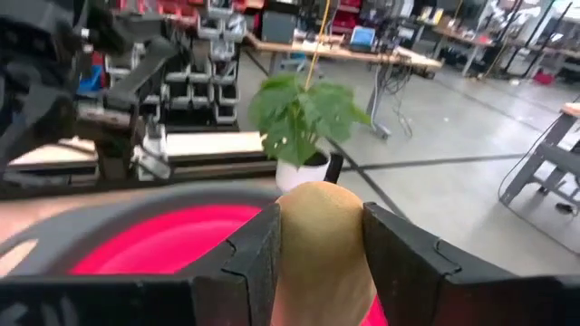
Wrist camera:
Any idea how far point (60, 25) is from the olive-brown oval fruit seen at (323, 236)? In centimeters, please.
roughly 30.1 centimeters
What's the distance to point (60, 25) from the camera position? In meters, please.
It's roughly 0.254 meters from the lens.
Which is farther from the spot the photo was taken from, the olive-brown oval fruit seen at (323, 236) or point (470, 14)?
I'd go with point (470, 14).
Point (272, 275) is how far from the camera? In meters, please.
The camera is 0.084 meters from point (272, 275).
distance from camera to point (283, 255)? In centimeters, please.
It's about 10.2 centimeters away.
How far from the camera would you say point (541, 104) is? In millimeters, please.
That's 4907 millimeters.
